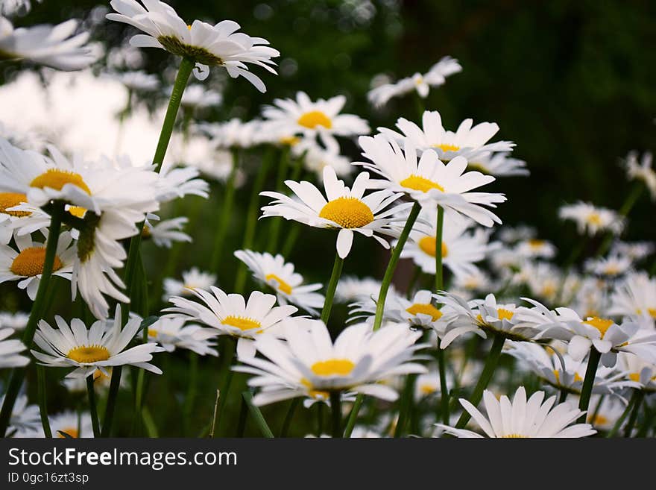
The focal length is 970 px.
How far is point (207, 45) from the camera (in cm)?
37.3
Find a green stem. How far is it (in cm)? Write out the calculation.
Location: (224, 214)
Endpoints: (212, 271), (238, 150)
Span in the image = √((238 − 212)² + (271 − 150)²) = 124 px
True span ≈ 8.2 cm
Depth = focal length × true span ÷ span in the image = 970 × 8.2 ÷ 124 = 64.1 cm
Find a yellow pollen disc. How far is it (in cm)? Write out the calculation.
Location: (59, 180)
Endpoints: (33, 180), (83, 181)
Span in the image = √((83 − 33)² + (181 − 180)²) = 50 px
True span ≈ 1.7 cm
Depth = focal length × true span ÷ span in the image = 970 × 1.7 ÷ 50 = 33.0 cm
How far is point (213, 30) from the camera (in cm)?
36.9
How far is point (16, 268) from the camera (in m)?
0.37
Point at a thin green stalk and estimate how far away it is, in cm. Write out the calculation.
Location: (136, 239)
Endpoints: (101, 433), (184, 57)
Span in the image = √((184 − 101)² + (433 − 57)²) = 385 px
True span ≈ 14.7 cm
Depth = focal length × true span ÷ span in the image = 970 × 14.7 ÷ 385 = 37.0 cm
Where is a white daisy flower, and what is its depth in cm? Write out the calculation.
Location: (332, 362)
Endpoints: (232, 368), (425, 346)
Span in the image = √((425 − 232)² + (368 − 346)²) = 194 px
True span ≈ 6.1 cm
Depth = focal length × true span ÷ span in the image = 970 × 6.1 ÷ 194 = 30.5 cm
